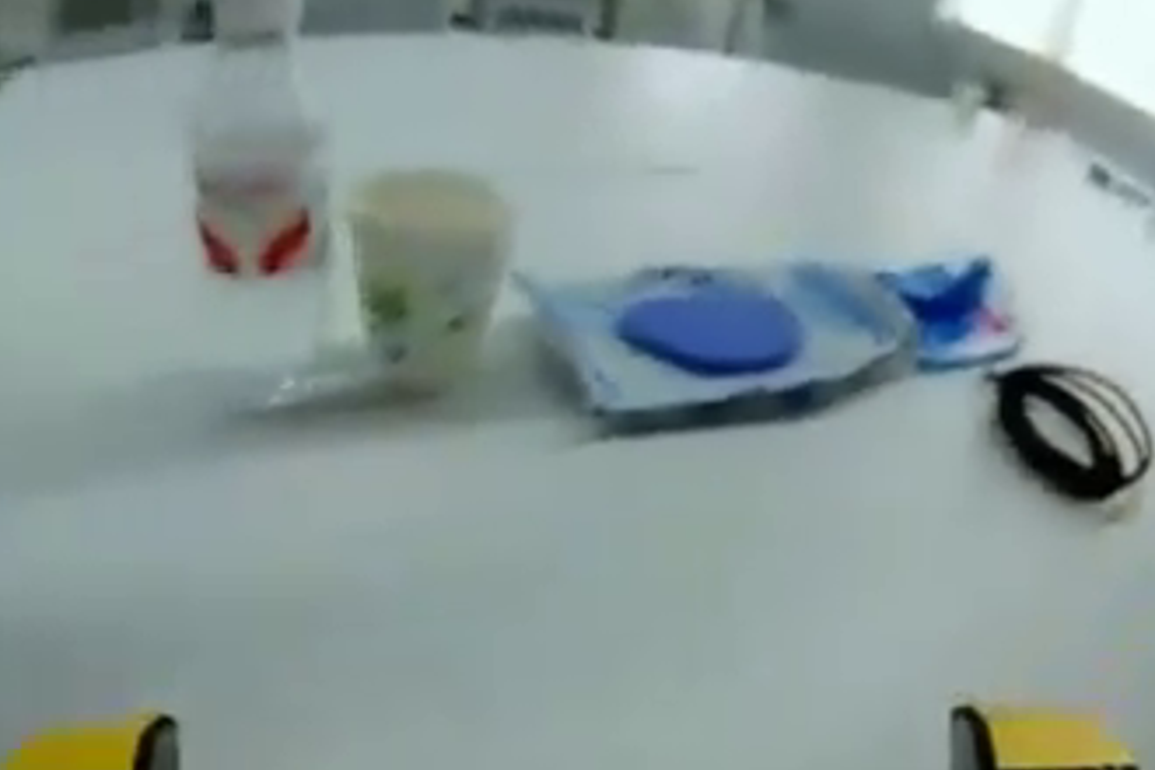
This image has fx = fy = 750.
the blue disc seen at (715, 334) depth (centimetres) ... 38
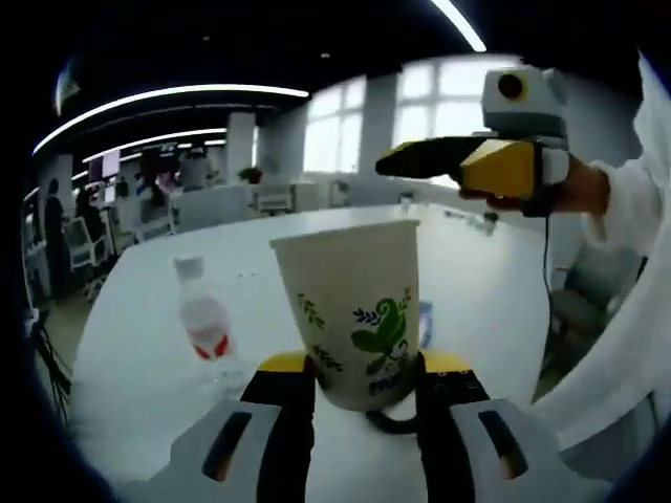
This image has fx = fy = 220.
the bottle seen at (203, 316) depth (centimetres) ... 18
